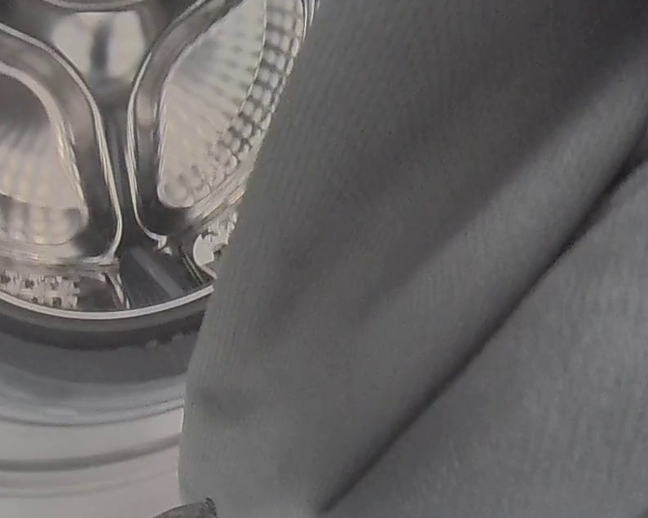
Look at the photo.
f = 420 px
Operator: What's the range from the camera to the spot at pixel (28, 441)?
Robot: Around 21.1cm.
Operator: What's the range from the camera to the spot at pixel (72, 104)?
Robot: Around 38.8cm.
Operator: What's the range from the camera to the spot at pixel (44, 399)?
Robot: Around 20.8cm.
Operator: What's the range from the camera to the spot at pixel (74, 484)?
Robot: Around 24.3cm.
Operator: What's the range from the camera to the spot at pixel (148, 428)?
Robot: Around 26.4cm.
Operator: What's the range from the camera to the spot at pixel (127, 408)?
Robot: Around 24.6cm.
